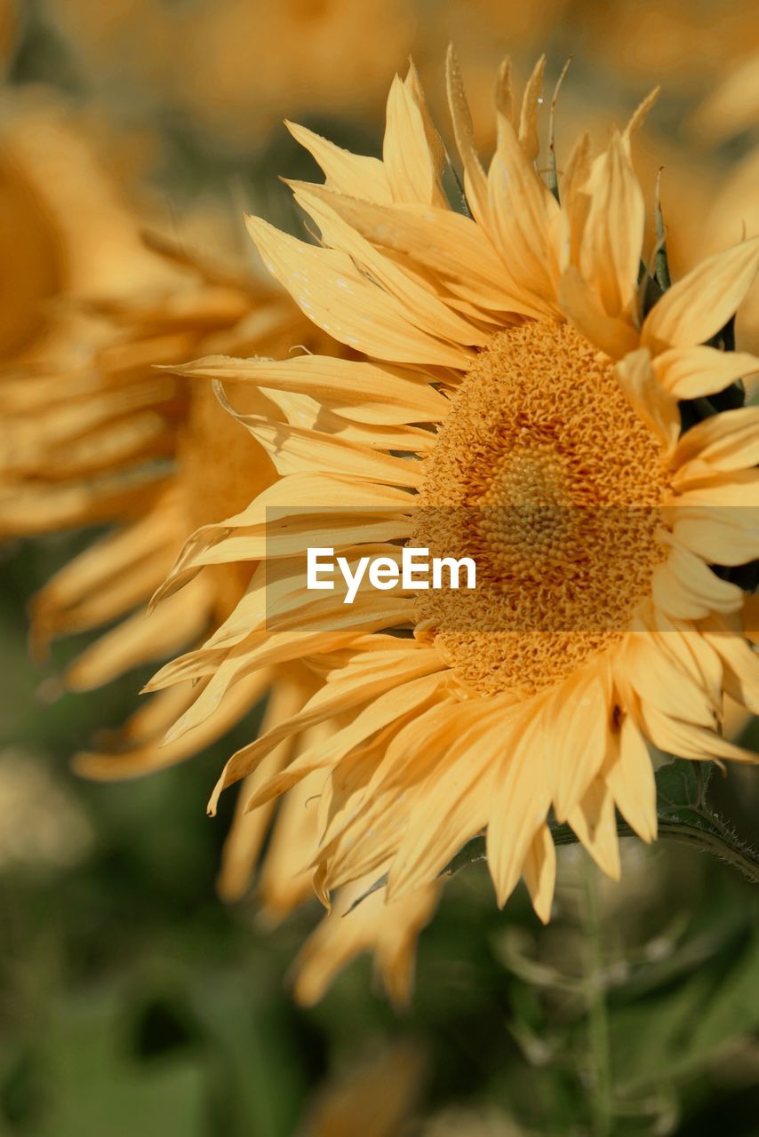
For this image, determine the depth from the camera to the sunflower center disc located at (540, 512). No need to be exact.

69 centimeters

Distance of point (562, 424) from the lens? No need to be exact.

69 centimeters

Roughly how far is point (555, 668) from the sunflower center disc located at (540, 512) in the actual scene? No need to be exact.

5 centimeters

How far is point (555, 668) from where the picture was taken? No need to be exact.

69 centimeters

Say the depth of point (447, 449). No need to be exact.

73 centimeters

